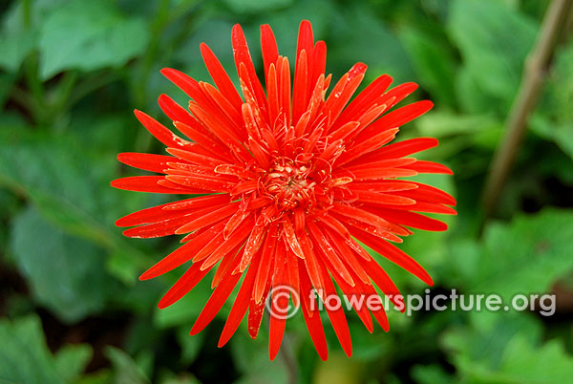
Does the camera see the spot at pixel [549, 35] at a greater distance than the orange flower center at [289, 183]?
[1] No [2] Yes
2
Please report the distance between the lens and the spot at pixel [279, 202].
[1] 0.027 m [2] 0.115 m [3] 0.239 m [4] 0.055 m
3
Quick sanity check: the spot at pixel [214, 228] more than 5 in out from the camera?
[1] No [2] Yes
2
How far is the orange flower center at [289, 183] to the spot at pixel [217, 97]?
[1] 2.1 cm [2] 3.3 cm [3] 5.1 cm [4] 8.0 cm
2
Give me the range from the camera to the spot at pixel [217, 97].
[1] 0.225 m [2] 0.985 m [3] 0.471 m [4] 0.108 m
1
